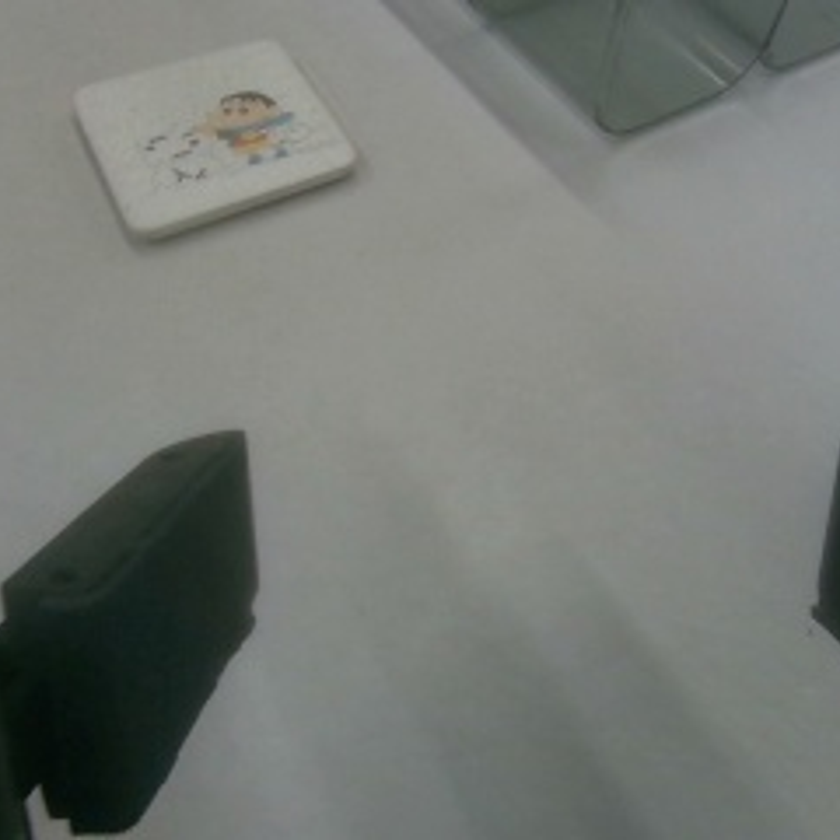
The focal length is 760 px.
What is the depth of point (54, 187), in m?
0.188
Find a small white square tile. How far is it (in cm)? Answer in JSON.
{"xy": [211, 131], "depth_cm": 19.7}
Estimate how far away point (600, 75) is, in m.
0.216
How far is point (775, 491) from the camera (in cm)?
16.0
